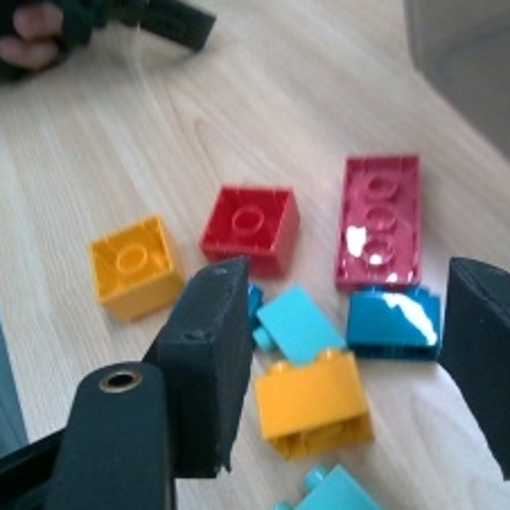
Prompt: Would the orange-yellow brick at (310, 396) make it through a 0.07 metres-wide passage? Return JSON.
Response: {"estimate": true}

